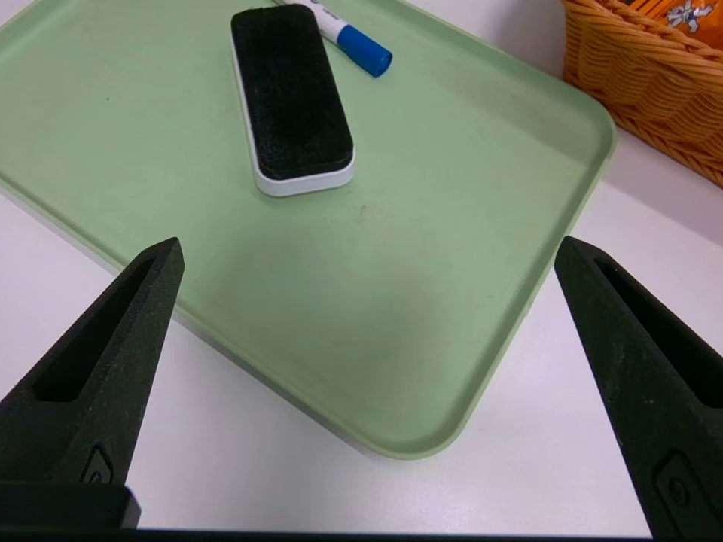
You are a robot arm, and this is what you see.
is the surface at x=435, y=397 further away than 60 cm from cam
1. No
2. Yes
1
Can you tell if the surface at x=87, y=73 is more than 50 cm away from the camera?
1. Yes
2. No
2
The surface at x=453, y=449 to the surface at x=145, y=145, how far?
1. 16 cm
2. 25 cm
2
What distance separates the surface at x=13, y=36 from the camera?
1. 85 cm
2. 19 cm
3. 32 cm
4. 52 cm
3
